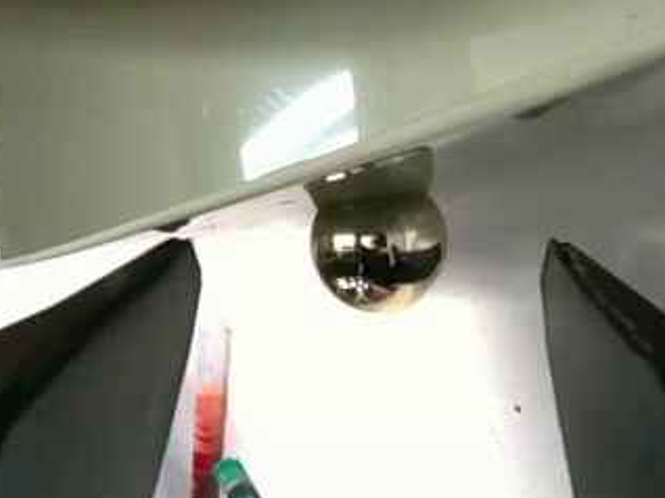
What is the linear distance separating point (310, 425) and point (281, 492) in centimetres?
3.9

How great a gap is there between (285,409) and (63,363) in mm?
206

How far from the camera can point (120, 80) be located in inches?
8.33

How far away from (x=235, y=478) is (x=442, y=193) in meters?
0.169

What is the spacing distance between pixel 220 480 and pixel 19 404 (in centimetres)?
26.3

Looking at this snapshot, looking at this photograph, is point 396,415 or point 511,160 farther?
point 396,415

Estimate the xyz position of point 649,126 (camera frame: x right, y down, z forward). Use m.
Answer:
(0.063, -0.024, 0.156)

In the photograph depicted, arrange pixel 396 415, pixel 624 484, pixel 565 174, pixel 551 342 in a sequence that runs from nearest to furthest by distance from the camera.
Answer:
pixel 624 484, pixel 551 342, pixel 565 174, pixel 396 415

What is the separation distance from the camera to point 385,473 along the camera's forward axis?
24.8cm

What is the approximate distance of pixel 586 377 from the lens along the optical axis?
0.390 ft

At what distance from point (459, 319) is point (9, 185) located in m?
0.116

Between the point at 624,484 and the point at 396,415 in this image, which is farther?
the point at 396,415

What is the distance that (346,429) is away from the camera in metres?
0.265

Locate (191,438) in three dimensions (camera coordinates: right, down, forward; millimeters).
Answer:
(-61, 82, 374)

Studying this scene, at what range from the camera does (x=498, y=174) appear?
0.636 ft

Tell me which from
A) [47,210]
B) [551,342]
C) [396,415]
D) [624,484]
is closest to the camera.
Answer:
[624,484]

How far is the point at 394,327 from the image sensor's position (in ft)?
0.778

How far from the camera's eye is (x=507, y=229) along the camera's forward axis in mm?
193

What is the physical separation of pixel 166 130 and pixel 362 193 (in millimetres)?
98

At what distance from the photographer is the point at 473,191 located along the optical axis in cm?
20.2

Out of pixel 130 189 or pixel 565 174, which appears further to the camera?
pixel 130 189

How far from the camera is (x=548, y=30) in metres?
0.167

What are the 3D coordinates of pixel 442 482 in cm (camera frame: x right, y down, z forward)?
(3.0, 6.2, 22.6)
